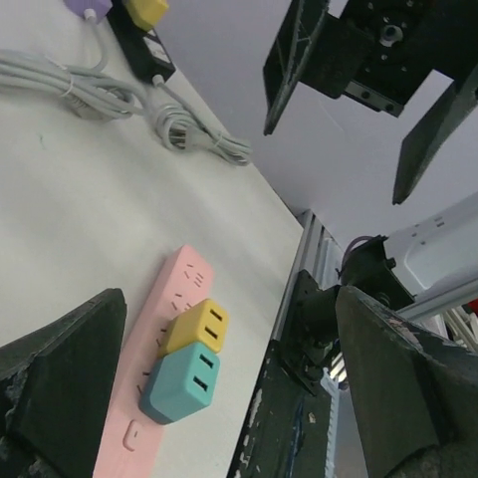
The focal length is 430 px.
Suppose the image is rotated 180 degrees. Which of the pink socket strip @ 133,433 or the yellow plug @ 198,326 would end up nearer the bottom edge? the yellow plug
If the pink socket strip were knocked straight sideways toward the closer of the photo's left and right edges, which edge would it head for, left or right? left
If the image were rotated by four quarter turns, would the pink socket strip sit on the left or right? left
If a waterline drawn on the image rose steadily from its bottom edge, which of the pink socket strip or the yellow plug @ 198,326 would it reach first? the pink socket strip
